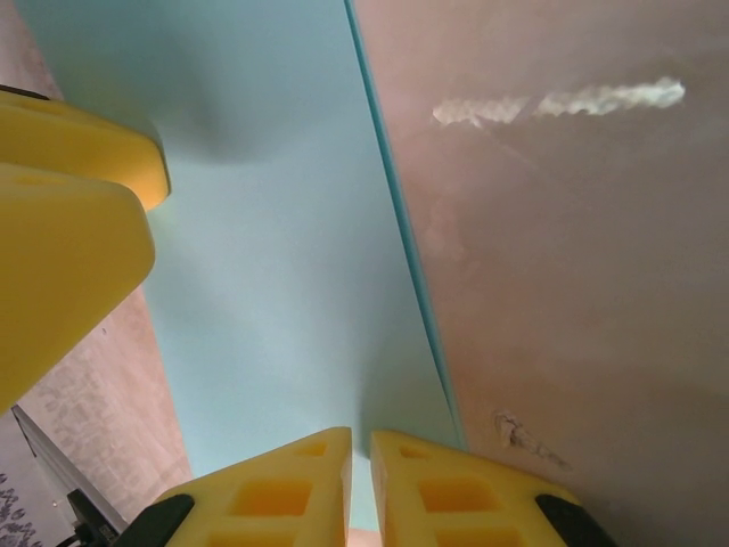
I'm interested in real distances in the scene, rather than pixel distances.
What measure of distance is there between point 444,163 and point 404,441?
0.163 ft

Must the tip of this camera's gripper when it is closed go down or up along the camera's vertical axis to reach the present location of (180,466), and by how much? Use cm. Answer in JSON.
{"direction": "down", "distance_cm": 4.3}

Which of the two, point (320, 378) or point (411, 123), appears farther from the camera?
point (320, 378)

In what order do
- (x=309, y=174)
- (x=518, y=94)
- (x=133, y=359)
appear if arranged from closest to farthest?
(x=518, y=94), (x=309, y=174), (x=133, y=359)

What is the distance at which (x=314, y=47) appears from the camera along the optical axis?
0.219 feet

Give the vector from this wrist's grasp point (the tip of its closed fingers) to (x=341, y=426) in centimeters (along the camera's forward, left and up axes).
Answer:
(0.3, 0.6, 0.3)

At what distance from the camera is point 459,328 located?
69mm

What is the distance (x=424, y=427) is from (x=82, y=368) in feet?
0.73

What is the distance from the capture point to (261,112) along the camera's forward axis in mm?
78

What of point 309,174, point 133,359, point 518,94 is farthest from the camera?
point 133,359

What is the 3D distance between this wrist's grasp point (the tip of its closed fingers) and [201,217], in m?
0.06

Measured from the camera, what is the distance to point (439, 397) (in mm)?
76

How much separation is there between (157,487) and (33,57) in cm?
19.3

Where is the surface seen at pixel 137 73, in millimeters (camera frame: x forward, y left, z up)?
(100, 51, 46)

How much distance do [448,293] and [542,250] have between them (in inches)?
0.63

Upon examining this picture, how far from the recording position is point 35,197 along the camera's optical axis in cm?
5.7

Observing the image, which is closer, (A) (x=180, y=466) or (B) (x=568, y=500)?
(B) (x=568, y=500)

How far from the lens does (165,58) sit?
91 mm

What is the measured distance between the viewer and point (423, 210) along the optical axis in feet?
0.21

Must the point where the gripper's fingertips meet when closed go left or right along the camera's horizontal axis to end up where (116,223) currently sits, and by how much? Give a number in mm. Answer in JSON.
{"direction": "left", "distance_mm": 39}

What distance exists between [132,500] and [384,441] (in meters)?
0.27

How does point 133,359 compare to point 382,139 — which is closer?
point 382,139

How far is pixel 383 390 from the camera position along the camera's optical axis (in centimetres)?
8.4

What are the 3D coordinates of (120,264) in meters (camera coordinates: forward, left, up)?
(0.070, 0.039, 0.002)

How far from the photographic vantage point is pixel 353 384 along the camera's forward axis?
0.291 ft

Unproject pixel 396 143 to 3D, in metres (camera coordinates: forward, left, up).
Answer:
(0.064, -0.005, 0.019)

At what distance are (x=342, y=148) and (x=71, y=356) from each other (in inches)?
9.47
